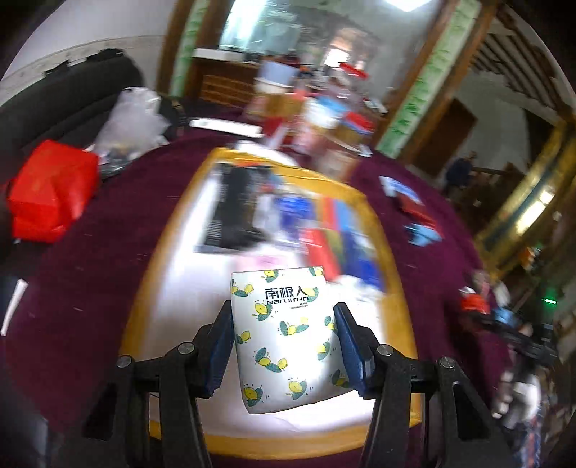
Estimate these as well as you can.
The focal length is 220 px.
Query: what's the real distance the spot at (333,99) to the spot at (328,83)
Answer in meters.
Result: 0.045 m
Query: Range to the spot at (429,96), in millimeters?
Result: Roughly 923 mm from the viewpoint.
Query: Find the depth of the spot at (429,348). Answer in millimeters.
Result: 233 mm, roughly.
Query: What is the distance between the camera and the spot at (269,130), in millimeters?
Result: Around 383 mm.
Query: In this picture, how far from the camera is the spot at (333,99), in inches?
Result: 16.4 in, roughly.
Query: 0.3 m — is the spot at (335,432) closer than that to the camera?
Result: yes
